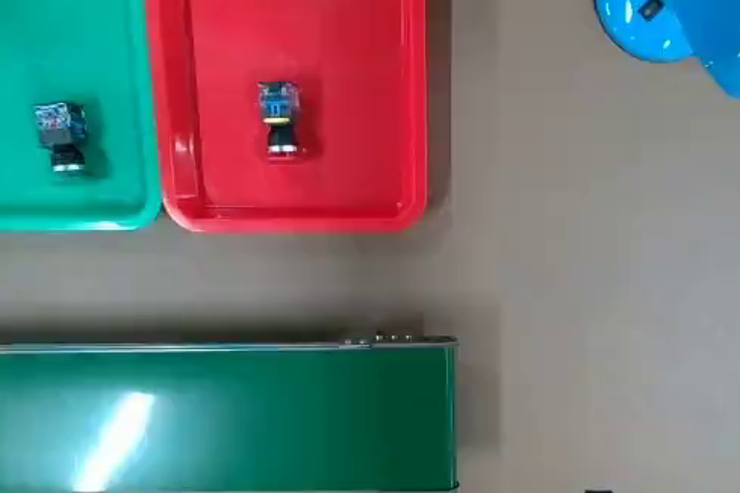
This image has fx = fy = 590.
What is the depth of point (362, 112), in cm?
58.8
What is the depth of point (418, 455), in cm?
58.4
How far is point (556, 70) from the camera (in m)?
0.582
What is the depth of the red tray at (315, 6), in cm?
56.6
